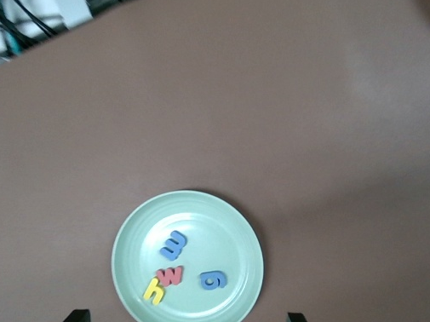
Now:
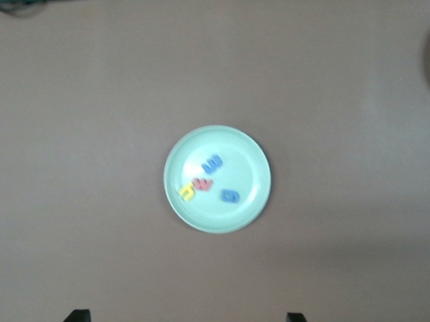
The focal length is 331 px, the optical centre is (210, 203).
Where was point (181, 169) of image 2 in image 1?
[136, 264]
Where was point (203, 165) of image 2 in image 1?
[163, 250]
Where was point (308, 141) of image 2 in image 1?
[294, 169]
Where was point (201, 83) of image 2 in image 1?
[123, 141]
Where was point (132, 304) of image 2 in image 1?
out of view
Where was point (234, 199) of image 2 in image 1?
[221, 282]
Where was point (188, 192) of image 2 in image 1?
[155, 292]
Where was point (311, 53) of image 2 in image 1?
[254, 48]
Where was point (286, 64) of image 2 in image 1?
[226, 75]
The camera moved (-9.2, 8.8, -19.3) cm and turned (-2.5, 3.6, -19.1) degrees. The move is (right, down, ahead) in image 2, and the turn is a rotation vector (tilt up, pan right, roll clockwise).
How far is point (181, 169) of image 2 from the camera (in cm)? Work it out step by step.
Same point in image 1: (136, 264)
Lens distortion: small
Corrected for the turn = (136, 264) rotated by (2.5, -3.6, 19.1) degrees = (101, 219)
Shift in x = 101 - 181 = -80 px
Pixels from centre = 101 - 210 = -109 px
Depth = (focal length * move right - pixels from centre * move ahead) / shift = (331 * (-9.2) - (-109) * (-19.3)) / (-80) = (-3045.2 - 2103.7) / (-80) = -5148.9 / (-80) = 64.4 cm
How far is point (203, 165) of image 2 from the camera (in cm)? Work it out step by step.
Same point in image 1: (163, 250)
Lens distortion: small
Corrected for the turn = (163, 250) rotated by (2.5, -3.6, 19.1) degrees = (132, 215)
Shift in x = 132 - 203 = -71 px
Pixels from centre = 132 - 210 = -78 px
Depth = (focal length * move right - pixels from centre * move ahead) / shift = (331 * (-9.2) - (-78) * (-19.3)) / (-71) = (-3045.2 - 1505.4) / (-71) = -4550.6 / (-71) = 64.1 cm
